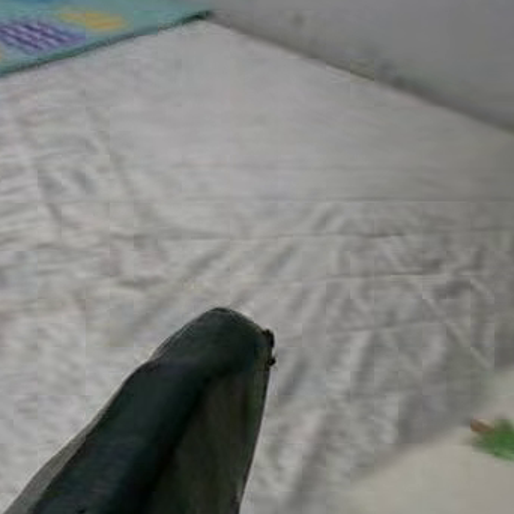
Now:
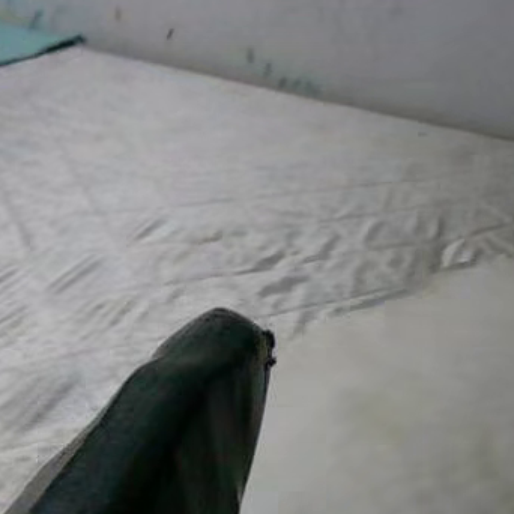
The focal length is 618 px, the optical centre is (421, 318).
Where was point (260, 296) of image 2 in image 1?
[435, 299]
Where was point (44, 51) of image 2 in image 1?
[175, 22]
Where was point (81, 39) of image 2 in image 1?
[211, 14]
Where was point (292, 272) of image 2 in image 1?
[455, 278]
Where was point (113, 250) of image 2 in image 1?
[297, 237]
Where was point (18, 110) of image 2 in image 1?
[172, 82]
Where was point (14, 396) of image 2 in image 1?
hidden
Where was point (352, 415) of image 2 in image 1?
out of view
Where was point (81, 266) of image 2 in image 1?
[275, 251]
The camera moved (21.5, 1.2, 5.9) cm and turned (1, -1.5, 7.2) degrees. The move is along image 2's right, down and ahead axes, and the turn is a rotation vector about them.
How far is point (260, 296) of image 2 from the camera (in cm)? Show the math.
Match in image 1: (435, 299)
Lens distortion: small
Without the rotation = (435, 299) rotated by (-1, 1.5, -7.2) degrees = (449, 307)
Shift in x = 449 - 260 = 189 px
Pixels from centre = 449 - 421 = 28 px
Depth = (focal length * move right - pixels from centre * move ahead) / shift = (618 * 21.5 - 28 * 5.9) / 189 = (13287 - 165.2) / 189 = 13121.8 / 189 = 69.4 cm
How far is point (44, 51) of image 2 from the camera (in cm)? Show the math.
Match in image 1: (175, 22)
Lens distortion: small
Without the rotation = (175, 22) rotated by (-1, 1.5, -7.2) degrees = (162, 70)
Shift in x = 162 - 44 = 118 px
Pixels from centre = 162 - 421 = -259 px
Depth = (focal length * move right - pixels from centre * move ahead) / shift = (618 * 21.5 - (-259) * 5.9) / 118 = (13287 - (-1528.1)) / 118 = 14815.1 / 118 = 125.6 cm
